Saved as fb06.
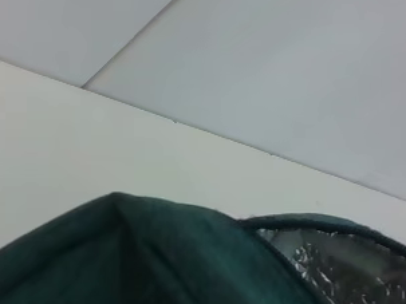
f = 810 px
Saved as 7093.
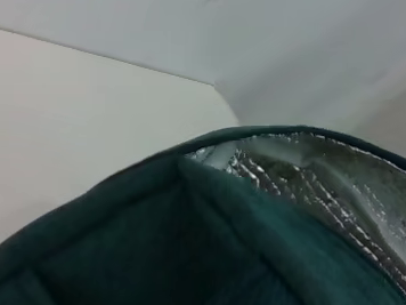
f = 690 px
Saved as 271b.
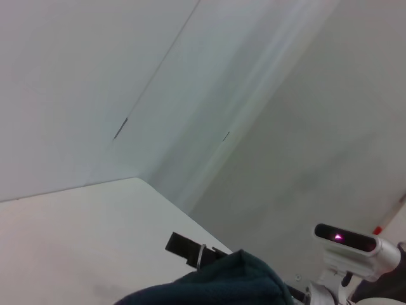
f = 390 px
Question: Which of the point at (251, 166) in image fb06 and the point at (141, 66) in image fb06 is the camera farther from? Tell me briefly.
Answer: It's the point at (251, 166) in image fb06.

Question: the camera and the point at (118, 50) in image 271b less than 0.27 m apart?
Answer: no

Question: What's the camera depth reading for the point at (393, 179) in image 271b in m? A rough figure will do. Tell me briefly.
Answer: The point at (393, 179) in image 271b sits about 1.63 m away.

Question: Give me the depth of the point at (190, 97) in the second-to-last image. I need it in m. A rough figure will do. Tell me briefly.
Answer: Approximately 0.80 m.

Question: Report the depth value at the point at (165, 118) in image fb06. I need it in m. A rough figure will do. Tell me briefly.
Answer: That's 0.59 m.

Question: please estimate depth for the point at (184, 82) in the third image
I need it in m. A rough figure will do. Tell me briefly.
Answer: The depth is 0.75 m.

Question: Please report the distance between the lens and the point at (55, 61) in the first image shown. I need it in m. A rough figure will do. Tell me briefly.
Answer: I'd estimate 0.49 m.

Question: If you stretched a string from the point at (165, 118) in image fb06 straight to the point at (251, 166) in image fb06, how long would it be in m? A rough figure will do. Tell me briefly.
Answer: My estimate is 0.10 m.

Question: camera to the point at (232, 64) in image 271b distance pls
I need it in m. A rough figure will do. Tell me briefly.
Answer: 0.92 m or so.

